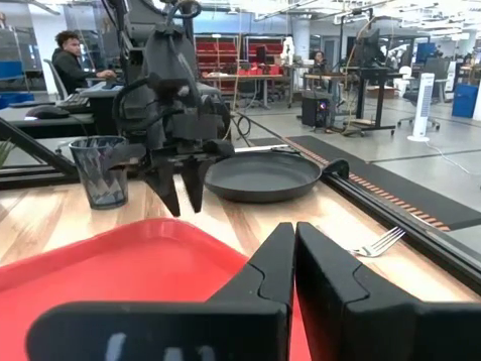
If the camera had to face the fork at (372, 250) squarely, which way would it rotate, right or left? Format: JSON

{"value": "right"}

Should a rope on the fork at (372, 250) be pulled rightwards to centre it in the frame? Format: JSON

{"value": "no"}

